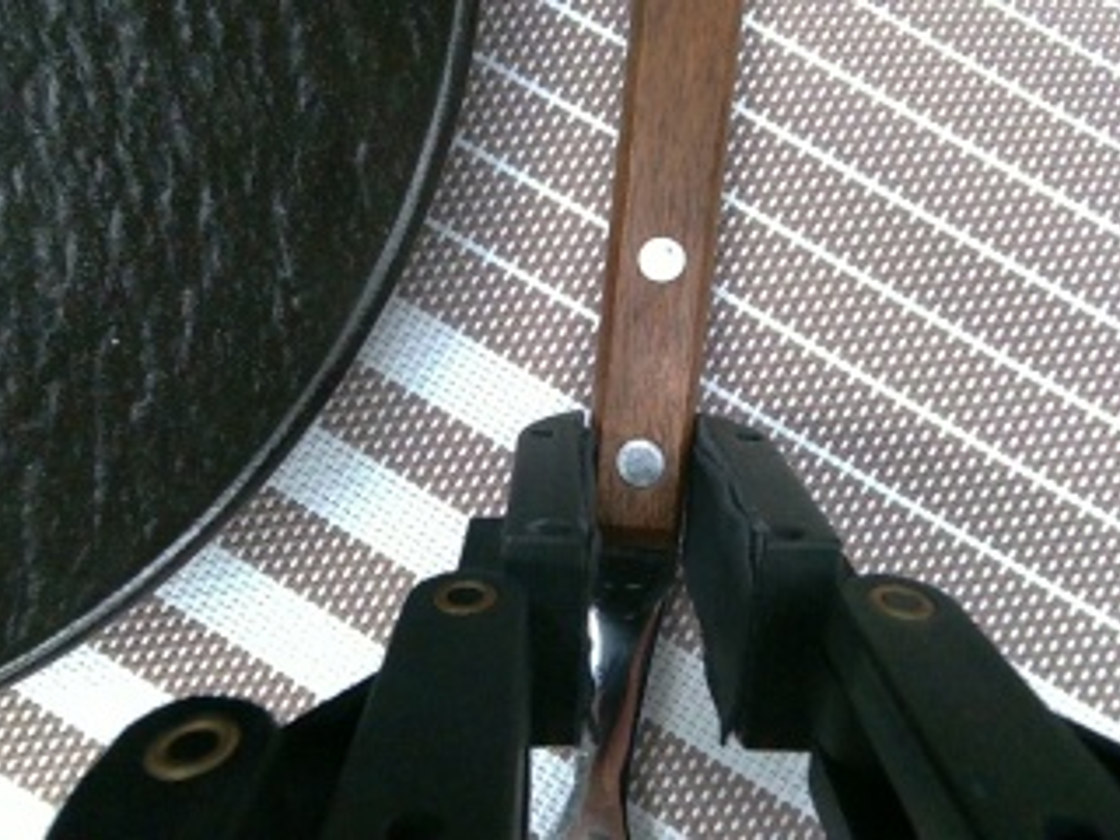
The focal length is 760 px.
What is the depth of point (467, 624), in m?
0.064
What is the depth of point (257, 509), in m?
0.115
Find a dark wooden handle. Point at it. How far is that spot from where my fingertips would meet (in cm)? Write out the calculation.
Where the fingertips would meet: pixel (622, 464), depth ≈ 11.2 cm
Dark wooden handle: pixel (649, 393), depth ≈ 9.0 cm
Forward = object depth - fingertip depth = 9.0 - 11.2 = -2.2 cm
Right of the fingertips ≈ 0.1 cm
Down from the fingertips ≈ -1.0 cm
Straight-line distance = sqrt(forward^2 + right^2 + down^2) = sqrt((-2.2)^2 + 0.1^2 + (-1.0)^2) = 2.4 cm
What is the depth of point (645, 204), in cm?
8.8
